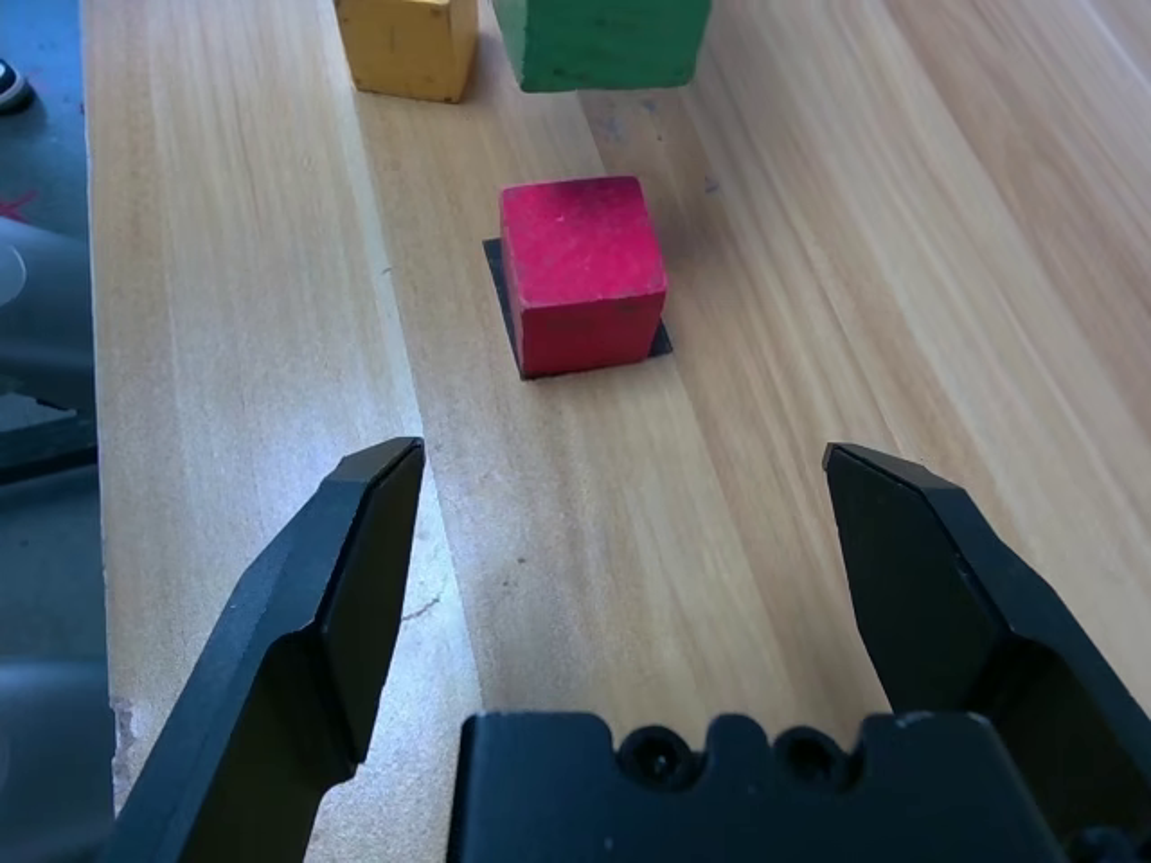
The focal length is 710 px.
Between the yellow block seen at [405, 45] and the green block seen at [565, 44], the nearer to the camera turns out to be the green block.
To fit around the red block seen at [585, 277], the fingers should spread 41 millimetres.
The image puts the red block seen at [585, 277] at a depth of 187 millimetres.
